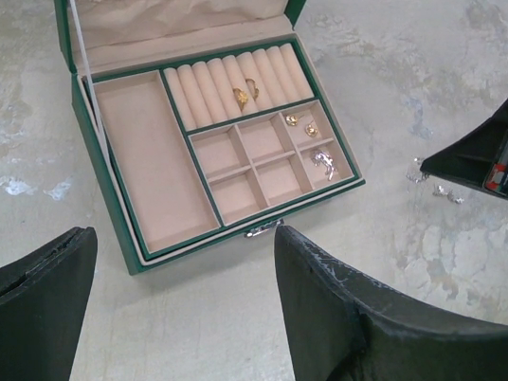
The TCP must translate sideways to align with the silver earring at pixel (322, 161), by five inches to the right.
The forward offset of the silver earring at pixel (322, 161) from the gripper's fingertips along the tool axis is seven inches.
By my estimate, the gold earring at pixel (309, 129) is sixteen inches from the camera.
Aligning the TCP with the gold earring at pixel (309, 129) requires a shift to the right.
